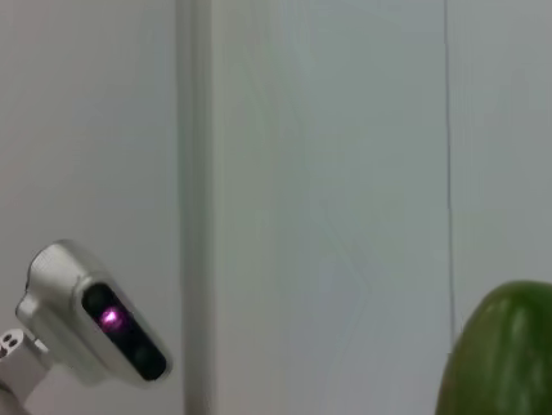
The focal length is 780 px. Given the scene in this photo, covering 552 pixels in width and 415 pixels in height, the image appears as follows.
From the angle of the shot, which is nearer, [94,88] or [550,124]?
[550,124]

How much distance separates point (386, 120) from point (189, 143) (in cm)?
85.3

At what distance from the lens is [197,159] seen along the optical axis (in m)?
1.514

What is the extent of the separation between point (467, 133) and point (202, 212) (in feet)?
3.186

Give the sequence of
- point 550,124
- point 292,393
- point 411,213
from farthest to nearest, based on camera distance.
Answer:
point 292,393 > point 411,213 > point 550,124

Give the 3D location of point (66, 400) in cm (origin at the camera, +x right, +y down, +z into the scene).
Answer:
(-39.6, 36.5, 152.8)

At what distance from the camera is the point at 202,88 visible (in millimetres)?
1481

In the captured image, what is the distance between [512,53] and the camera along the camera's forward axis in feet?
1.687

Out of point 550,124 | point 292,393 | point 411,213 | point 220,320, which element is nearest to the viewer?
point 550,124

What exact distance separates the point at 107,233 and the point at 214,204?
0.239m

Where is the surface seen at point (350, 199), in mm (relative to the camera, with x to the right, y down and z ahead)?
(76, -8, 785)

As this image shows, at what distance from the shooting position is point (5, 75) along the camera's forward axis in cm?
148.2

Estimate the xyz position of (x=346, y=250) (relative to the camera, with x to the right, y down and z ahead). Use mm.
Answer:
(73, 44, 797)

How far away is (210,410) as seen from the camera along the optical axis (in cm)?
147.0

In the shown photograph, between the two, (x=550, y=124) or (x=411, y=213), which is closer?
(x=550, y=124)

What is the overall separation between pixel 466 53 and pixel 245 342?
28.80 inches

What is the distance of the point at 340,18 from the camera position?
80.7cm

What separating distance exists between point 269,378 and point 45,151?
68.1 cm

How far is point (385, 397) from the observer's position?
0.713 meters

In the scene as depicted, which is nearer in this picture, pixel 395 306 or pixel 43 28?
pixel 395 306

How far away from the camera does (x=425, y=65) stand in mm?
636

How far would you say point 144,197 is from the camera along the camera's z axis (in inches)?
59.30

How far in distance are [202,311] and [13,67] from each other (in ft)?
1.877
